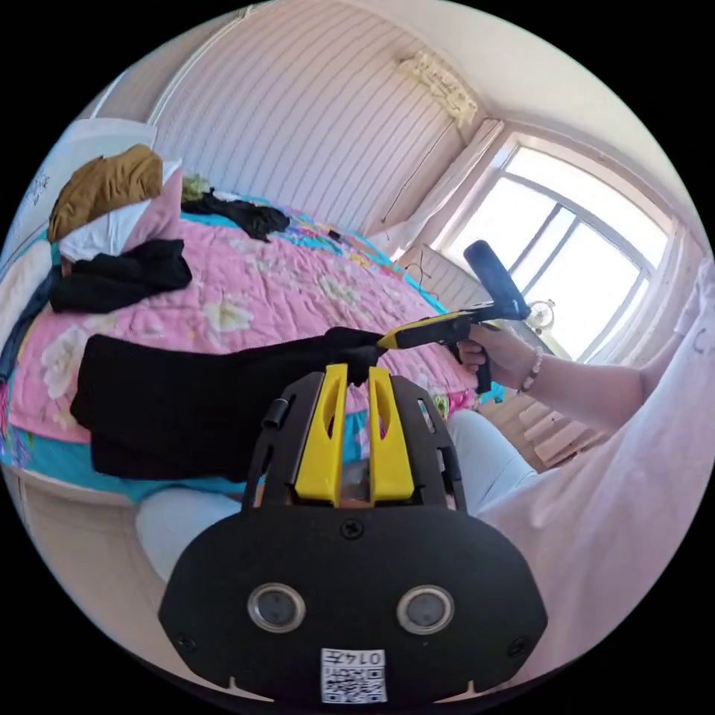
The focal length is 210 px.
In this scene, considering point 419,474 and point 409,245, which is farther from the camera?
point 409,245

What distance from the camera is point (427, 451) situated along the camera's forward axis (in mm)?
74

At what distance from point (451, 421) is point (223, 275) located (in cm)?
78.1

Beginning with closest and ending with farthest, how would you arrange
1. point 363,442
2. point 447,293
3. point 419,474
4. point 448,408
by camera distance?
point 419,474, point 363,442, point 448,408, point 447,293

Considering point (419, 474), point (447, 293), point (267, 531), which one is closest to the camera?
point (267, 531)

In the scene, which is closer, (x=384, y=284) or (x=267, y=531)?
(x=267, y=531)

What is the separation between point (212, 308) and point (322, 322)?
26.5 cm

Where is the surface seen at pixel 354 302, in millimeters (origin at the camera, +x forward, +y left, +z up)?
(723, 19, 222)

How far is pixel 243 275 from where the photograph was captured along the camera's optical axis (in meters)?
0.496

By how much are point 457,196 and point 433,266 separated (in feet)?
3.086

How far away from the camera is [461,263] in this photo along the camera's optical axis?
2019 mm

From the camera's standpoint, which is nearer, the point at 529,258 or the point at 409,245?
the point at 529,258

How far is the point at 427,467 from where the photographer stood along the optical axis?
0.224ft

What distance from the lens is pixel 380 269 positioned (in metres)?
1.389

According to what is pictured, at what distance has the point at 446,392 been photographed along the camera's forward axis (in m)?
0.638

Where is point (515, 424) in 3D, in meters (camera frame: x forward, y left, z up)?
(1.537, -1.388, -0.521)

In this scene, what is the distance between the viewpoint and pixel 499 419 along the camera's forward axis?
5.495ft

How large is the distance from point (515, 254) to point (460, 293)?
0.762 meters

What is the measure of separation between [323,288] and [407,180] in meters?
2.265

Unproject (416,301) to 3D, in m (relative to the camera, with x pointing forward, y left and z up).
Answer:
(1.214, -0.343, 0.390)

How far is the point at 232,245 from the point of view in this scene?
22.79 inches

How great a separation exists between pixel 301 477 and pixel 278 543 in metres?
0.025

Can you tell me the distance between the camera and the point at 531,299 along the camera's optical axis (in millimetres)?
1547
